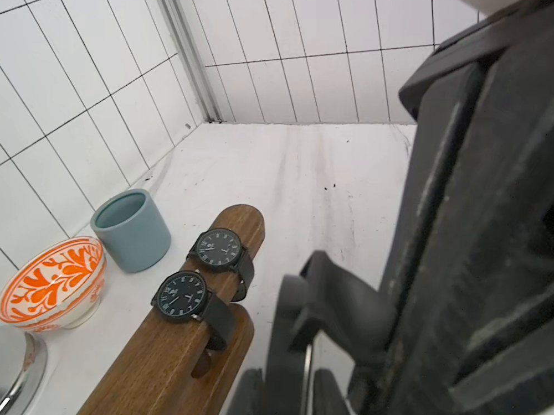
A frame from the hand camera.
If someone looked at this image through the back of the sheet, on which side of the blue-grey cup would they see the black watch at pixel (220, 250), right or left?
Left.
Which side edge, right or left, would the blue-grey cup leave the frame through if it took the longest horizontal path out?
Right.
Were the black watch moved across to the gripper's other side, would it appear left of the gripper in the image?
No.
